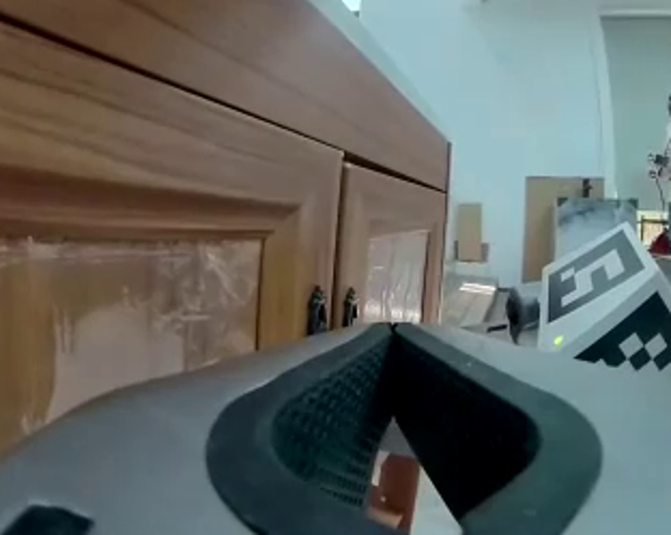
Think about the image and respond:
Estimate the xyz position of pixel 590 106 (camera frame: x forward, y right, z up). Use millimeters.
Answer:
(1996, 2173, 1256)

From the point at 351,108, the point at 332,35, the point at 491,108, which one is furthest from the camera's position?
the point at 491,108

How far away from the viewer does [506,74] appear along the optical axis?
90.76 inches

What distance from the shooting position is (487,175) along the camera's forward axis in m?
2.57

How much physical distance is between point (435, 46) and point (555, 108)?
53.53 inches

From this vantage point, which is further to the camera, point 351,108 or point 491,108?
point 491,108

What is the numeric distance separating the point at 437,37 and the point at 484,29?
0.49 metres

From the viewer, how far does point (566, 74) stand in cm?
203.2

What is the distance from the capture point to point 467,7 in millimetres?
2338

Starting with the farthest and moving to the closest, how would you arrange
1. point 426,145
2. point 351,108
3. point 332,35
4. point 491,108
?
1. point 491,108
2. point 426,145
3. point 351,108
4. point 332,35

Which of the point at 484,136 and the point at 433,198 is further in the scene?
the point at 484,136

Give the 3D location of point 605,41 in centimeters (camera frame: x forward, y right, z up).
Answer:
(185.5, 249.9, 194.2)

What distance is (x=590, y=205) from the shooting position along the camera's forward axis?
173.4cm

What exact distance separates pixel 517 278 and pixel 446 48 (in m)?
2.32

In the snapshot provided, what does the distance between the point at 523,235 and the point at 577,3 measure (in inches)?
91.24

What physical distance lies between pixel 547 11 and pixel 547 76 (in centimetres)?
70.3

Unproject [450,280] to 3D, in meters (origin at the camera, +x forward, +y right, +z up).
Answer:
(2.449, 0.875, -0.126)

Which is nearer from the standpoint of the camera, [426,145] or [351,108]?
[351,108]

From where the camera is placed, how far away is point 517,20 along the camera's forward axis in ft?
6.98

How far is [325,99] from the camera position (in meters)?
0.20

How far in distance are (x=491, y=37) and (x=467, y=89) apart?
595 mm

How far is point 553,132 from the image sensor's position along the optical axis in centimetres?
220.7

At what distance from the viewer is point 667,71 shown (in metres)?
1.63
